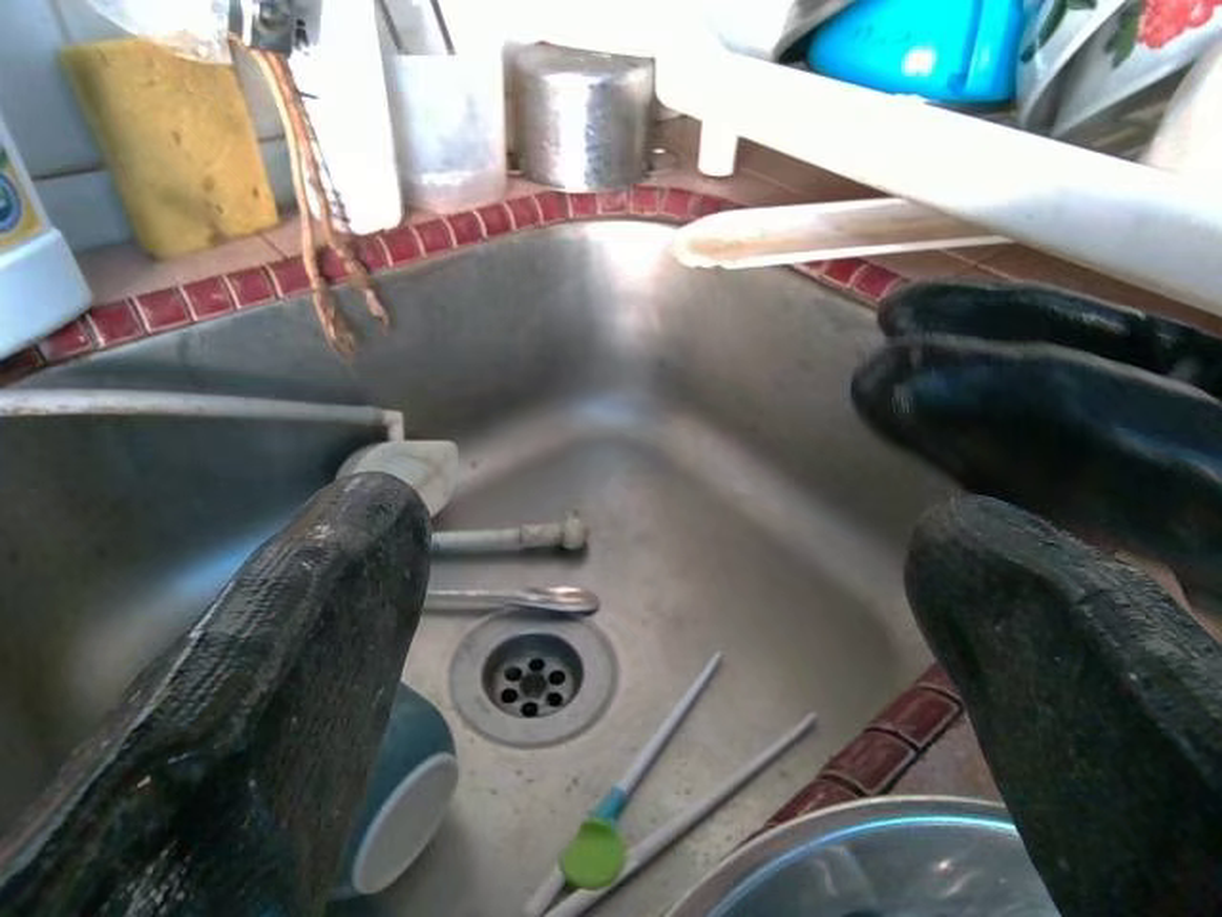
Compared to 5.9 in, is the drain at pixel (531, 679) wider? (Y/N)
N.
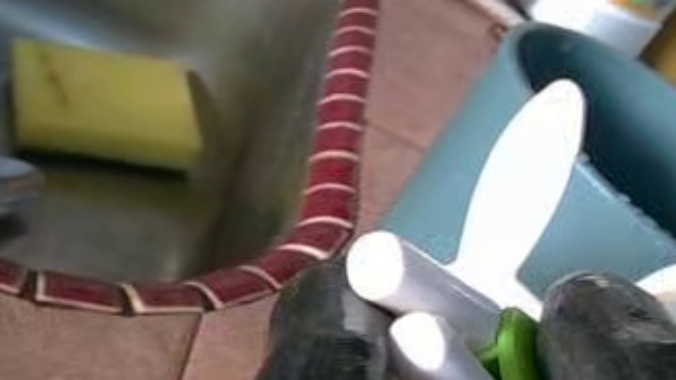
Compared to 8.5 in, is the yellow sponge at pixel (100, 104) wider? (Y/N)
N.
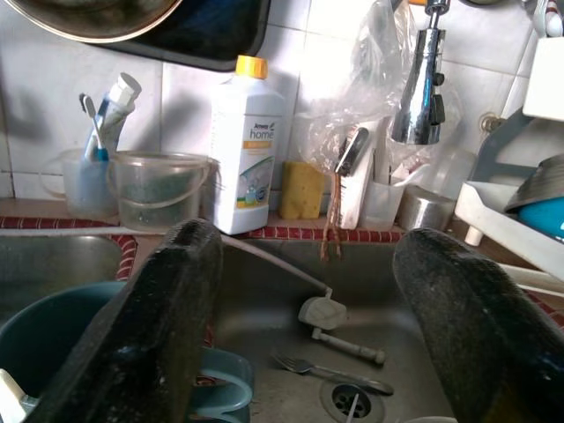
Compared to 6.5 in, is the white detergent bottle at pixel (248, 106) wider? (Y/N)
N.
